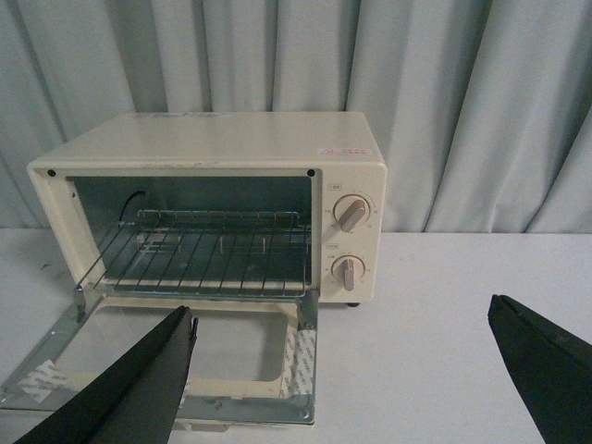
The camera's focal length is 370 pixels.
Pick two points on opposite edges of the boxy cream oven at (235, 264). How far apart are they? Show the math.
Real span ≈ 36.0 cm
Edges: (62, 251), (375, 275)
Span in pixels = √((375 - 62)² + (275 - 251)²) = 314 px
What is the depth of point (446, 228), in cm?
63.7
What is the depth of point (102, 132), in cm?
45.8
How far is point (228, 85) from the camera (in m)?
0.507
